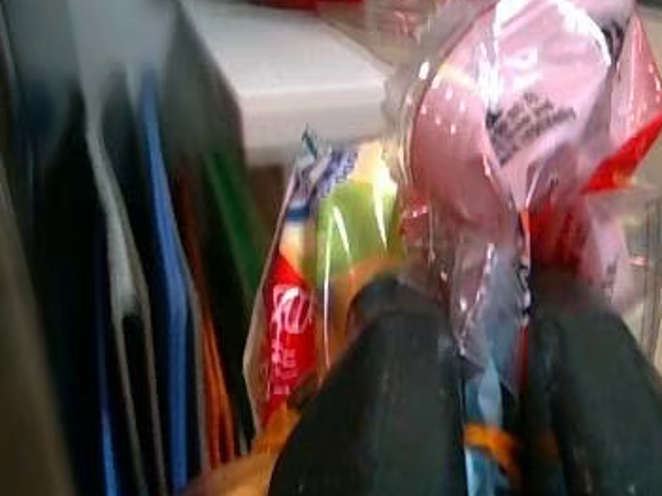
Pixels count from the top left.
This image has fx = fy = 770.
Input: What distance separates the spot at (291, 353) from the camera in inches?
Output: 4.6 in
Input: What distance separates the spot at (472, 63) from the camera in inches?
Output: 3.4 in
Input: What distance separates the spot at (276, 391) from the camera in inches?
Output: 4.5 in
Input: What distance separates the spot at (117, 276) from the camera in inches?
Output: 20.4 in
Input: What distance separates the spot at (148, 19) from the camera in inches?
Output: 35.1 in
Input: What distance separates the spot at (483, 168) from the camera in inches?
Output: 3.3 in
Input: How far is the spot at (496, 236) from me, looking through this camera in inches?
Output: 3.3 in
